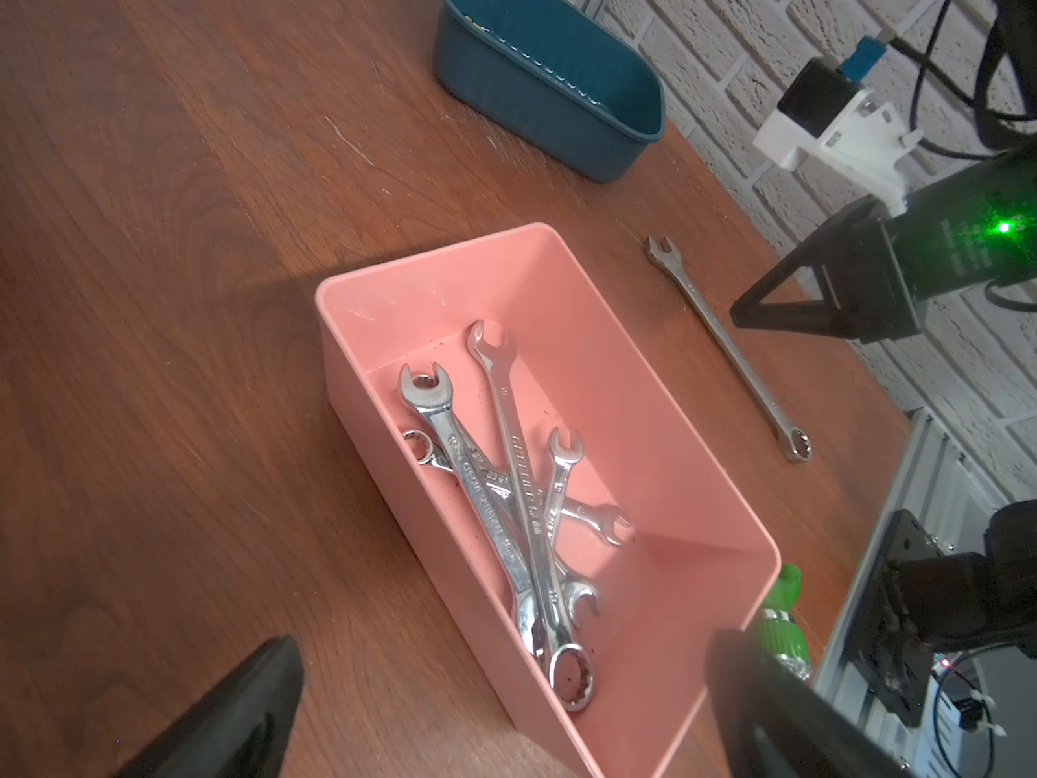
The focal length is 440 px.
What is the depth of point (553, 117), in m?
0.424
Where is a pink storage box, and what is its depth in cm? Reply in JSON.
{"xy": [568, 303], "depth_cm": 28.6}
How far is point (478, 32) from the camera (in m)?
0.372
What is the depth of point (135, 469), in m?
0.205
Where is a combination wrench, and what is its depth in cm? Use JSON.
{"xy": [728, 351], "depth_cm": 44.0}
